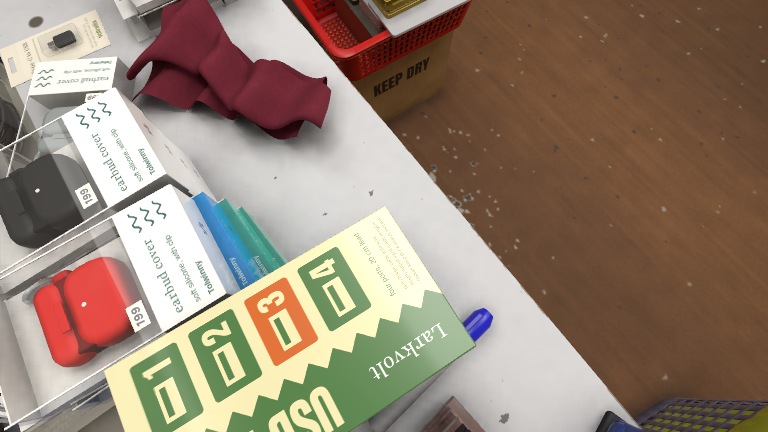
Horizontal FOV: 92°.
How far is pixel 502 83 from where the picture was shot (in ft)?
4.140

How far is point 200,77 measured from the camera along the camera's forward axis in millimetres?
414

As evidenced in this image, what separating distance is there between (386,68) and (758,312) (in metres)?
1.201

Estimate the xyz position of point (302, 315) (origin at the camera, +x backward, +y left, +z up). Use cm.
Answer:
(-21.6, 4.7, -5.7)

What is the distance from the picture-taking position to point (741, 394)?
958mm

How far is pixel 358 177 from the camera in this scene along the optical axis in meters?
0.383

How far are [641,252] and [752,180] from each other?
0.437 m

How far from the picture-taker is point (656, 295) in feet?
3.407

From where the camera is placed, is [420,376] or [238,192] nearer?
[420,376]

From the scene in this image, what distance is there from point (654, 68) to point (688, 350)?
904 millimetres

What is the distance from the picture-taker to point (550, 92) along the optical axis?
1.247 m

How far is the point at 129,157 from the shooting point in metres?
0.256

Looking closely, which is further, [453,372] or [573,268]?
[573,268]

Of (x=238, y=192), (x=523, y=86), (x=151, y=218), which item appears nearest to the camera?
(x=151, y=218)

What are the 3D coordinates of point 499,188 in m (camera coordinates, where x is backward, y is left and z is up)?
(-1.146, -0.353, 0.084)

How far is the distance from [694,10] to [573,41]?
46.5 cm

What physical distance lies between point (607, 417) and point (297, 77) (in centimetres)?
41.6

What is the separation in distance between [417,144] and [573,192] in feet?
1.629

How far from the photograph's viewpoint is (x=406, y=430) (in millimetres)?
312

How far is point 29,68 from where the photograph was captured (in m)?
0.433

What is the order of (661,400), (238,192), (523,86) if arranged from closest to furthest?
1. (238,192)
2. (661,400)
3. (523,86)

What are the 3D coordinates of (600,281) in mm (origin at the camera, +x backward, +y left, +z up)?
(-1053, -608, -184)

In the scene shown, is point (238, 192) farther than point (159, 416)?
Yes
